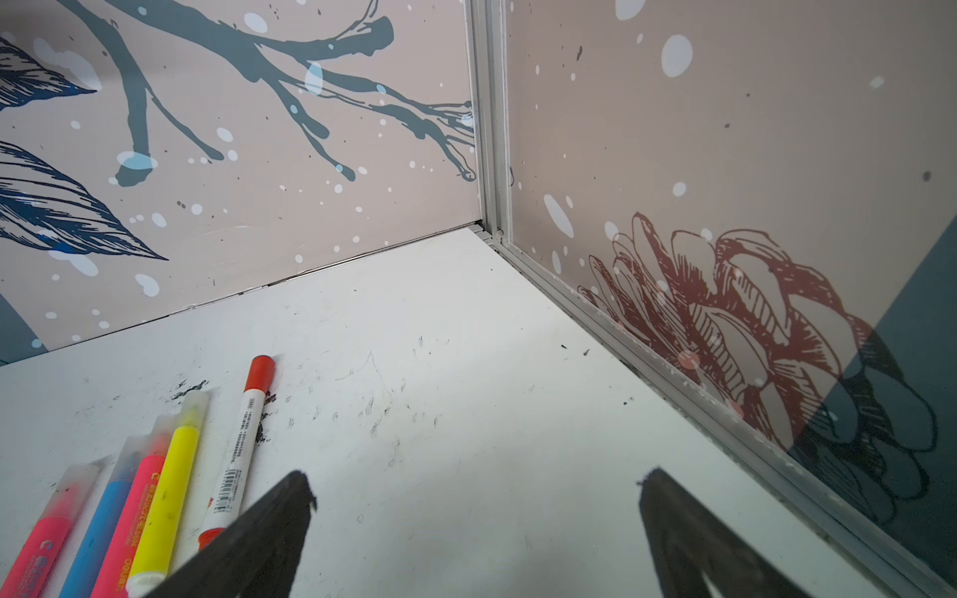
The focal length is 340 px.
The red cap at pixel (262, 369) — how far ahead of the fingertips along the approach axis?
About 171 mm.

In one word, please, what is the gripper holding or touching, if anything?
Nothing

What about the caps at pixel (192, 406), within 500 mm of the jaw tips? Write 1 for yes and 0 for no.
1

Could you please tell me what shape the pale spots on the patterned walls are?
The pale spots are round or oval.

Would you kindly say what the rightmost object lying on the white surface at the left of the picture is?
A white and red marker pen

